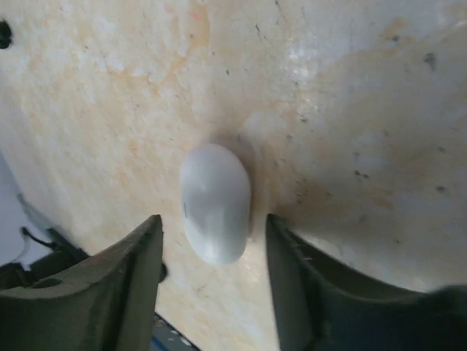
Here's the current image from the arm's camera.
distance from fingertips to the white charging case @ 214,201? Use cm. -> 1.8
